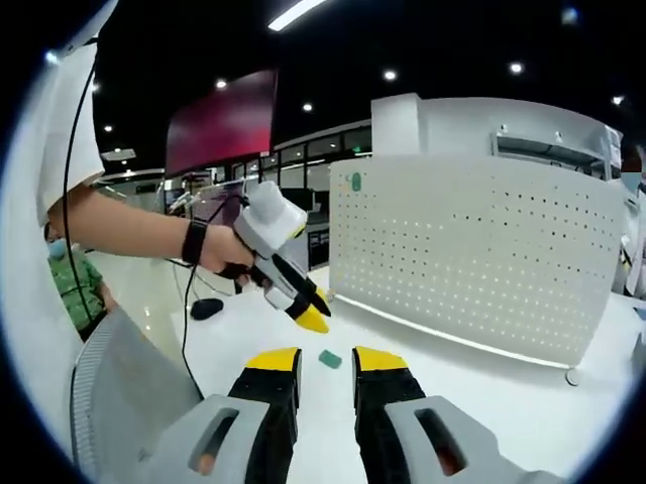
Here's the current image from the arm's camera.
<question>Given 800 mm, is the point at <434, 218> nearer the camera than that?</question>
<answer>Yes.</answer>
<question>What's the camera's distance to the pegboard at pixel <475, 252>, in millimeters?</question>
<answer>About 321 mm.</answer>
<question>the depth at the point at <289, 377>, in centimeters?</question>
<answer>About 7.7 cm.</answer>
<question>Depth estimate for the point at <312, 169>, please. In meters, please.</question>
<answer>About 4.495 m.</answer>
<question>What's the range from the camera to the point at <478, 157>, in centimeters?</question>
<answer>About 28.2 cm.</answer>
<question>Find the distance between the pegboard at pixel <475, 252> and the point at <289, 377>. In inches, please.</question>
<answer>About 15.0 in.</answer>
